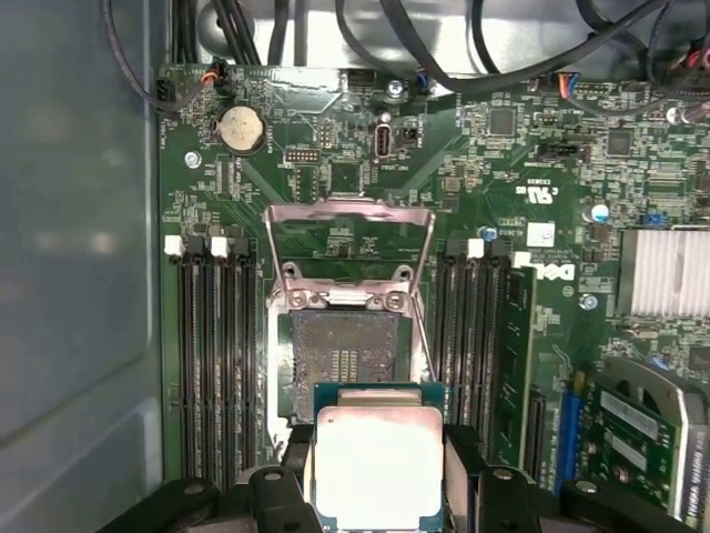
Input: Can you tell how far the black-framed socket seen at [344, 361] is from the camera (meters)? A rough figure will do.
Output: 0.22 m
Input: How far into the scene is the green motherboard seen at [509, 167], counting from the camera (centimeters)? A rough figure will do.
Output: 21 cm
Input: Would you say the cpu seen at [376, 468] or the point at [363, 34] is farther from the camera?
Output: The point at [363, 34]
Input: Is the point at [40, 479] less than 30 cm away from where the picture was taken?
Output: Yes
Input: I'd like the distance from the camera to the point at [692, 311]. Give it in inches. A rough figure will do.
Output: 8 in
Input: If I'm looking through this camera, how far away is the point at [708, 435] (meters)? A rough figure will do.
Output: 0.15 m
